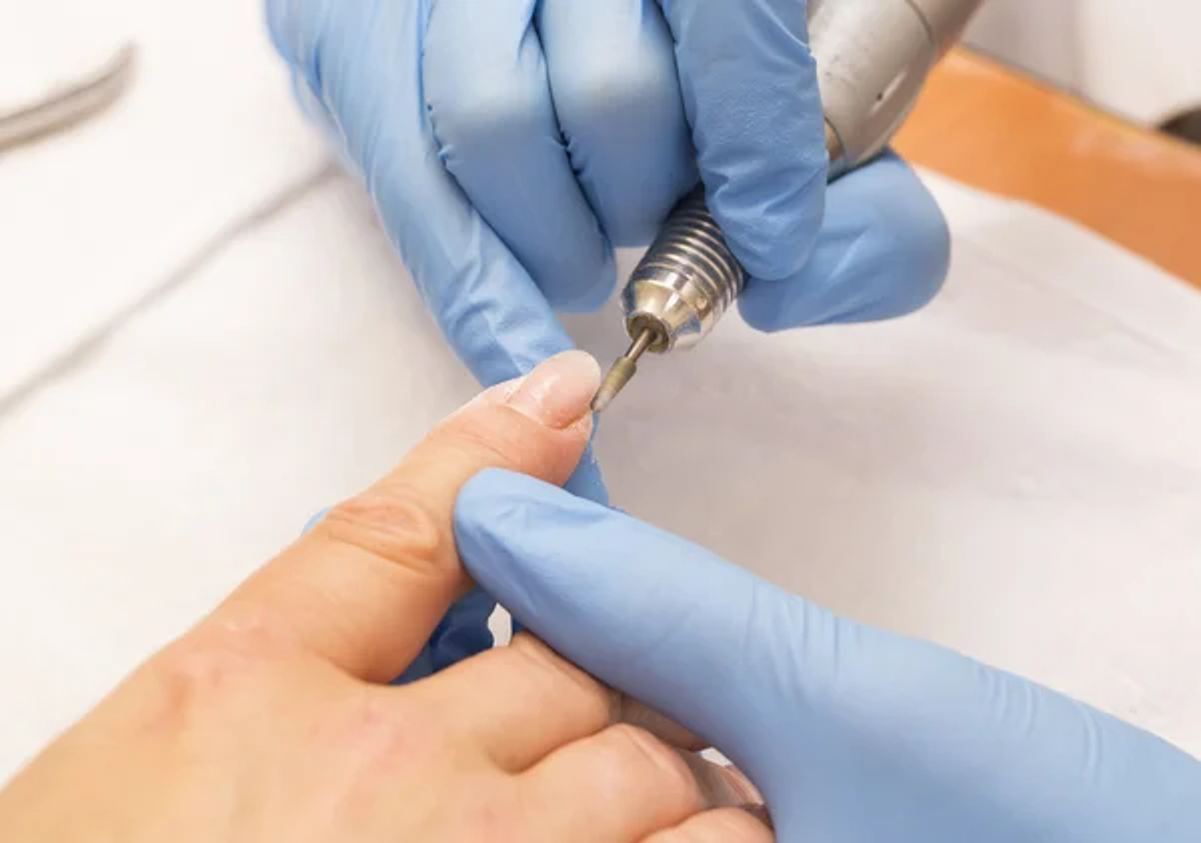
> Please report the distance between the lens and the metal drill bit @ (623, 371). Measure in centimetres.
about 21.1 cm
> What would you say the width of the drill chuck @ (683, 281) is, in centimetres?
about 1.3 cm
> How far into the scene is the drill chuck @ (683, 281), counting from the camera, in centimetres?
about 21.6 cm
